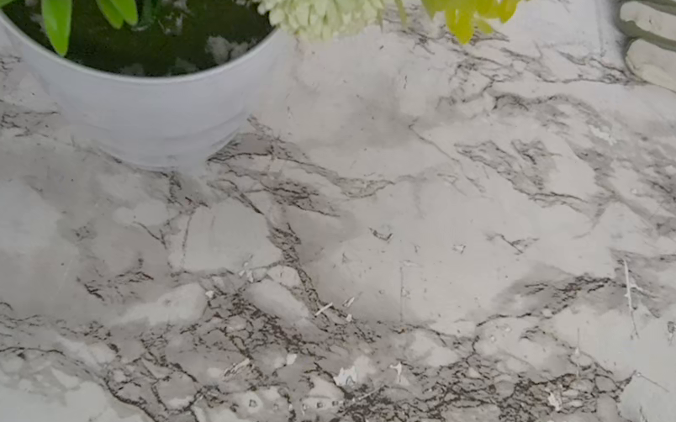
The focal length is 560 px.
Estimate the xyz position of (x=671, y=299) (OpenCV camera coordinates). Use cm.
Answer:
(21.0, 5.2, 36.0)

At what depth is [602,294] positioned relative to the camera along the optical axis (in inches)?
13.80

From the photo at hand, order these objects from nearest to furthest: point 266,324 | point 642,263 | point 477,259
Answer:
point 266,324 → point 477,259 → point 642,263

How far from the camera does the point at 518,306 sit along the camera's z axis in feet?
1.100

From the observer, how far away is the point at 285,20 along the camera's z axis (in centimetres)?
19.9

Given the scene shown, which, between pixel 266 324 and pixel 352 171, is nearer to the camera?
pixel 266 324

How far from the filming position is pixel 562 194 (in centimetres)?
37.0

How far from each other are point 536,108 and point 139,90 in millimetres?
283

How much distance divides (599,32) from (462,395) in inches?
11.31

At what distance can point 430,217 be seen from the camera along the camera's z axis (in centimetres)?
34.3

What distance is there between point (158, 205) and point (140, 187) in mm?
14

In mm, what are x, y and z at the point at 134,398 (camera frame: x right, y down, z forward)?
(-98, 84, 273)

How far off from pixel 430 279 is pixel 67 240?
0.649ft

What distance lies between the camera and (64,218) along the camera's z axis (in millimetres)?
294

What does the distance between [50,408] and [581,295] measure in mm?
296

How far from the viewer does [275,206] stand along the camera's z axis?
1.059 ft

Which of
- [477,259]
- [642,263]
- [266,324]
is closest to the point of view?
[266,324]

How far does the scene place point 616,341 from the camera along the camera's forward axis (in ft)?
1.121

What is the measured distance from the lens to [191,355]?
0.285m

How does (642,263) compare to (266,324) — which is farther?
(642,263)

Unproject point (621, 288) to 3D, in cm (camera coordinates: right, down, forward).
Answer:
(17.7, 4.5, 35.5)

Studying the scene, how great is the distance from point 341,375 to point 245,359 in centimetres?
5.1
